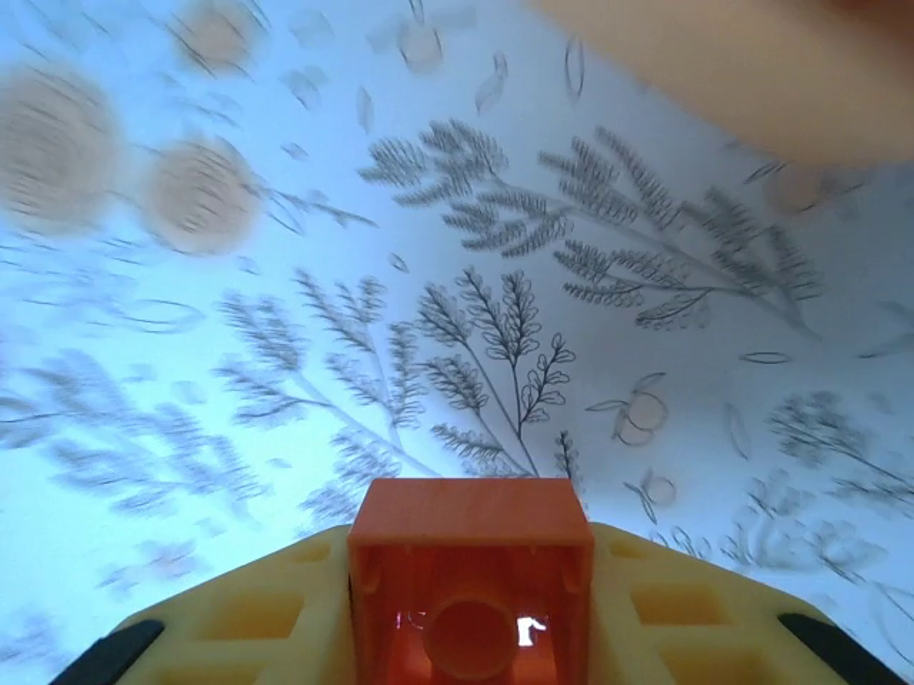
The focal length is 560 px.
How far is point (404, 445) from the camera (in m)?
0.14
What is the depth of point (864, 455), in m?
0.13
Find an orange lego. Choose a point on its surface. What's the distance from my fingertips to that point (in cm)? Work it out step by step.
Where the fingertips would meet: pixel (468, 554), depth: about 9.3 cm
Orange lego: pixel (459, 560), depth: about 7.6 cm
Forward = object depth - fingertip depth = 7.6 - 9.3 = -1.7 cm
Right of the fingertips: about -0.1 cm
Down from the fingertips: about -0.6 cm
Total distance = sqrt(forward^2 + right^2 + down^2) = sqrt((-1.7)^2 + (-0.1)^2 + (-0.6)^2) = 1.8 cm
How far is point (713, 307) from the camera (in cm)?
12.8
